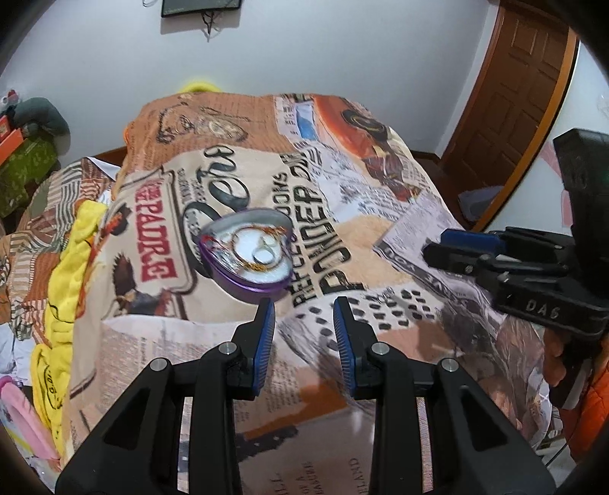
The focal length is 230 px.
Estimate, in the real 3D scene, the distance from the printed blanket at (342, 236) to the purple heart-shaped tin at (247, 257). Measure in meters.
0.111m
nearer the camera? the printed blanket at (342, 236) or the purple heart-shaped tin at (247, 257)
the purple heart-shaped tin
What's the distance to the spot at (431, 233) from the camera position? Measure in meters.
0.352m
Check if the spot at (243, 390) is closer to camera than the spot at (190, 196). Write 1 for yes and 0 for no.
1
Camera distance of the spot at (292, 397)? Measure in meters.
0.132m
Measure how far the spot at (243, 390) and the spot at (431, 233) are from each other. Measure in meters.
0.376m
